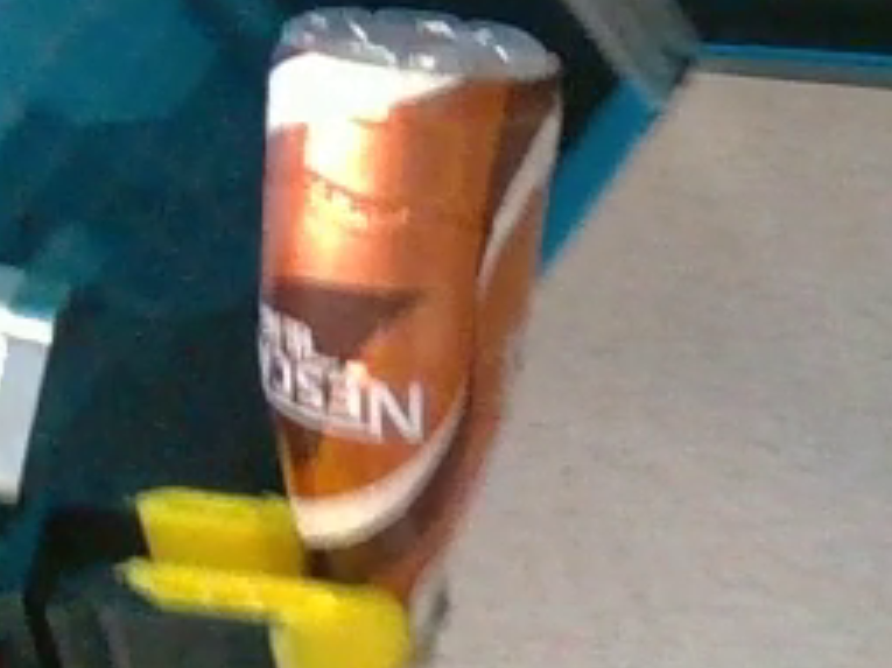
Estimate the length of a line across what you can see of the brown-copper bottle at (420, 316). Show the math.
Real size ≈ 5.4 cm
Edge pixels: (263, 291), (518, 333)
Size in pixels = √((518 − 263)² + (333 − 291)²) = 258 px
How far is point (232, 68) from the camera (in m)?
0.78
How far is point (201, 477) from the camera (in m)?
0.84
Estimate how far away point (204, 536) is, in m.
0.33
